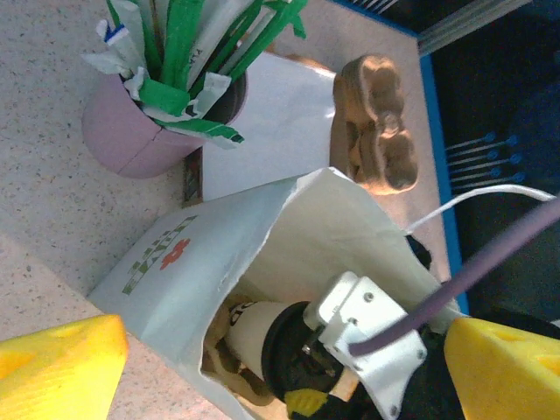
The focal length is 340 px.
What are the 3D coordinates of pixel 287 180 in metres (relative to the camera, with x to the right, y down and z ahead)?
(0.004, -0.014, 0.172)

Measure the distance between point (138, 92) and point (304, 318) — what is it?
168mm

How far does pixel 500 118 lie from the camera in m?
0.68

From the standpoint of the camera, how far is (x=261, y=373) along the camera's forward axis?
282 mm

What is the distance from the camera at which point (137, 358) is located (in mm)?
346

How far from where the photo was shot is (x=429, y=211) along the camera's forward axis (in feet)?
2.27

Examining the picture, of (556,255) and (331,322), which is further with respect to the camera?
(556,255)

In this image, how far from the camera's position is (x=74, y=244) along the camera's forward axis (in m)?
0.33

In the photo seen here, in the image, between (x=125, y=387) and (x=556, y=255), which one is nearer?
(x=125, y=387)

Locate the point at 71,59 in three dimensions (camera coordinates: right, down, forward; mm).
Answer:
(-213, -153, 344)

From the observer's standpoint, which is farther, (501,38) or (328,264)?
(501,38)

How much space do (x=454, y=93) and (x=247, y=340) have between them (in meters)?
0.72

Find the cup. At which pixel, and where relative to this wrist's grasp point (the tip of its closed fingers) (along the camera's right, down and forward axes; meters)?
(254, 328), offset (-0.025, 0.073, 0.214)

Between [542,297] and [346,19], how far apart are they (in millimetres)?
635

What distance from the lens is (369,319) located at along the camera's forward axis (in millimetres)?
207

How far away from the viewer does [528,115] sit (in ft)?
2.11

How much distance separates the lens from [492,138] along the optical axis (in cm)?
69.6

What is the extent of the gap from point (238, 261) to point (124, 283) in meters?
0.15
